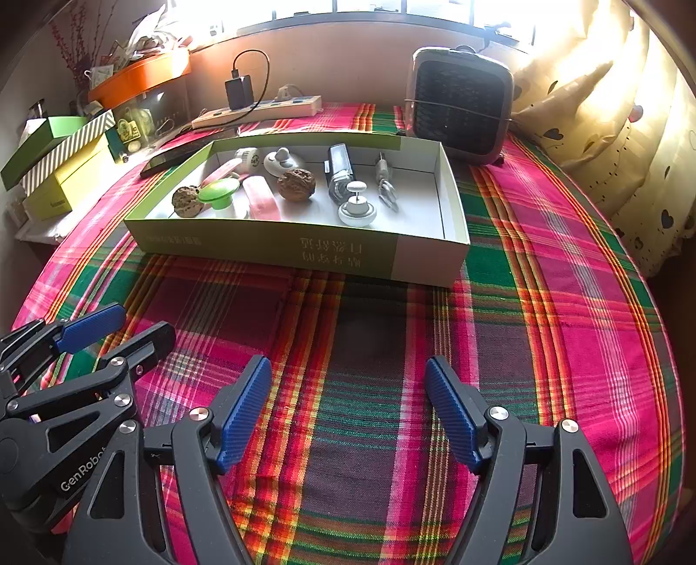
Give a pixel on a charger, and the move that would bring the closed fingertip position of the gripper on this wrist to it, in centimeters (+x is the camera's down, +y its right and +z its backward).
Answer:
[239,93], offset (-40.0, -19.7, -23.4)

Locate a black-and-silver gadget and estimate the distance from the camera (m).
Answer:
(339,171), 0.183 m

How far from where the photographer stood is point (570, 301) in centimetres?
14.2

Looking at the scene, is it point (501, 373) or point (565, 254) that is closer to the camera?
point (501, 373)

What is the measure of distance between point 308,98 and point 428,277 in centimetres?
43.5

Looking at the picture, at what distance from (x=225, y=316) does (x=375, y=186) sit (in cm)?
15.9

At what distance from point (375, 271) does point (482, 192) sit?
0.528ft

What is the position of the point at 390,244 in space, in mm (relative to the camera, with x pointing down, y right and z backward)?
(-23, 22, -132)

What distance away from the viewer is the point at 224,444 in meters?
0.062

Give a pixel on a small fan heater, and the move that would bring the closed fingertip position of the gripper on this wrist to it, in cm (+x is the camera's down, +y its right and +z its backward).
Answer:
(459, 104), offset (-23.0, 11.6, -8.0)

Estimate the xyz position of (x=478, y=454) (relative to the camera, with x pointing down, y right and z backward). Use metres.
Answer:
(0.047, 0.038, -0.060)

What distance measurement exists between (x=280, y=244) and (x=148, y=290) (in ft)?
0.357

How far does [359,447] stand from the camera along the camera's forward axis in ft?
0.329

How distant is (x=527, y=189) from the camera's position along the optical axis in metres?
0.236

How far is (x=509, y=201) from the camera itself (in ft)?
0.705

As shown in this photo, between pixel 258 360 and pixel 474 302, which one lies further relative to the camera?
pixel 474 302

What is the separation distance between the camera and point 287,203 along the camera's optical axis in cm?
20.4

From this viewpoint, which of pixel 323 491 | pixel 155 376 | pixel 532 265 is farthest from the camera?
pixel 532 265

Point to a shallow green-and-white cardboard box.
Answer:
(305, 250)

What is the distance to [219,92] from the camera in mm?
469

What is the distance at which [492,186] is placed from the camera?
0.228 metres
